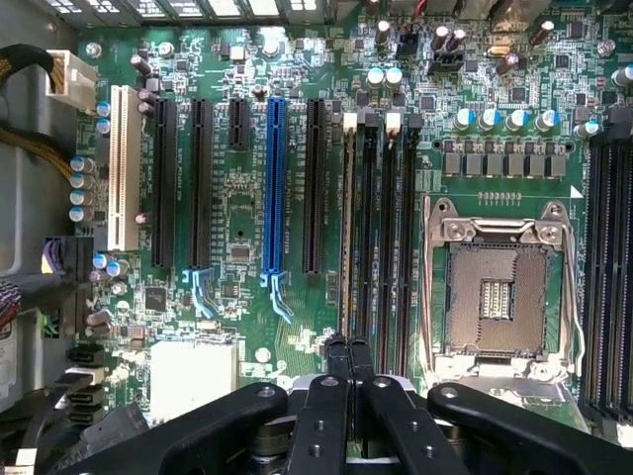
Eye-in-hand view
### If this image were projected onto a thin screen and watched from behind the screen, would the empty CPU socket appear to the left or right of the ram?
left

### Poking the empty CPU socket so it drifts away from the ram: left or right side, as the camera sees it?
left

